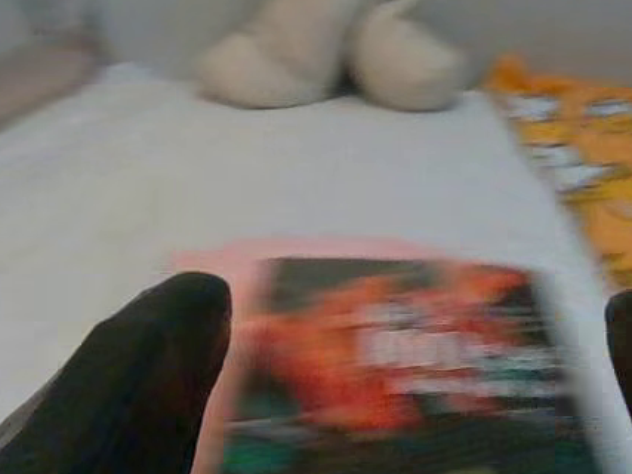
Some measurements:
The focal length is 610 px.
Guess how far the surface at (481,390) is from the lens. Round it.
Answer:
approx. 0.24m
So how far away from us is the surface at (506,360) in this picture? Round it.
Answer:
approx. 0.25m
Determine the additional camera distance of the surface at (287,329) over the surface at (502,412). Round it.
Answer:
approx. 0.05m
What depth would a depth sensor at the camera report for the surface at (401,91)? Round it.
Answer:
approx. 1.01m
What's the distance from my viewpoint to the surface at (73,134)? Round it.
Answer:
approx. 0.91m
